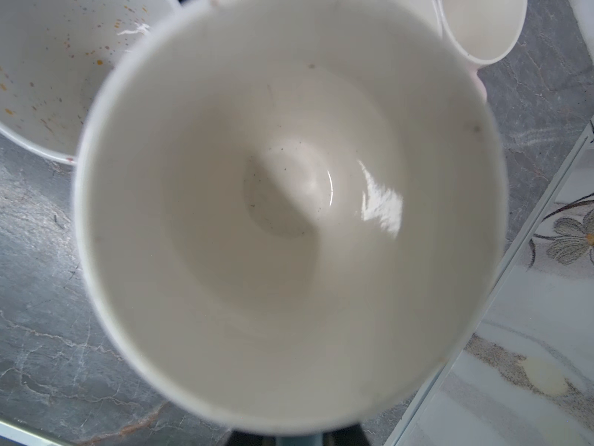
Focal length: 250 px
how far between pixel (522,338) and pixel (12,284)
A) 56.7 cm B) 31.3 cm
A
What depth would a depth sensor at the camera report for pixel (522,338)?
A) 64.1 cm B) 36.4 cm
B
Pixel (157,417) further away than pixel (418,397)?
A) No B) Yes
A
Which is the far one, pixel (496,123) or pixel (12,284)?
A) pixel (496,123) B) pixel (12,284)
A
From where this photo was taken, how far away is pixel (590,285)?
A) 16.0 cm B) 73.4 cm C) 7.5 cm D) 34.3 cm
D
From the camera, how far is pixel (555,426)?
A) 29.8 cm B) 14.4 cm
A
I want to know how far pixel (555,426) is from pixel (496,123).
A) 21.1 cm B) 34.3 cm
B
